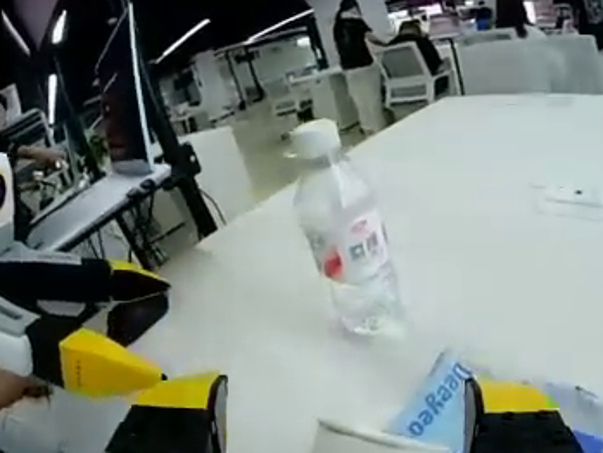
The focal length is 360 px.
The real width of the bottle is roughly 2.2 inches.
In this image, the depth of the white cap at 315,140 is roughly 9.4 inches.
